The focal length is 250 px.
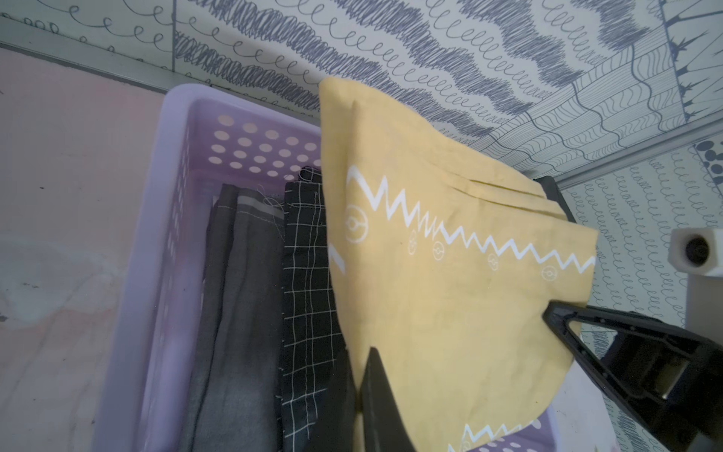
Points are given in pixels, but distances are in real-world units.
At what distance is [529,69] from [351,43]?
207 mm

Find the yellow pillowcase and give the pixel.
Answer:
[449, 293]

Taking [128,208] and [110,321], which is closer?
[110,321]

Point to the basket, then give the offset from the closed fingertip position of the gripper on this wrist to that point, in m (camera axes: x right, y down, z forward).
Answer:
[164, 235], offset (-0.088, -0.044, 0.020)

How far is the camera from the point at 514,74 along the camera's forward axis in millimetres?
287

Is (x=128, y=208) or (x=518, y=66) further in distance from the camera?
(x=518, y=66)

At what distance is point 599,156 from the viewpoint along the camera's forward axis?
541 millimetres

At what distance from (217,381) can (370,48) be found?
27.1cm

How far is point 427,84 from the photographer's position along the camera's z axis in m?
0.28

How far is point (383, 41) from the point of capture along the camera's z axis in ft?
0.75

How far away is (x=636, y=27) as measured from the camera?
0.833ft

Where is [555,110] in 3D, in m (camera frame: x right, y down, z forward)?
(0.284, -0.147, 0.363)

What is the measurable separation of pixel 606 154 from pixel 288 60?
664mm

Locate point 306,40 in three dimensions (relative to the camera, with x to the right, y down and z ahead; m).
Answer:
(-0.044, -0.146, 0.219)

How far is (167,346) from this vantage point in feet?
0.52

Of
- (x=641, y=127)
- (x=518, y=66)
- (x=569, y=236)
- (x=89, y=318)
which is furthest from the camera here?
(x=641, y=127)

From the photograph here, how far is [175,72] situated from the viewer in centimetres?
23.0

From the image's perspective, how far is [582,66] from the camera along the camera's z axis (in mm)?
291

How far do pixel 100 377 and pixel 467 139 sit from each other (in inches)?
17.97
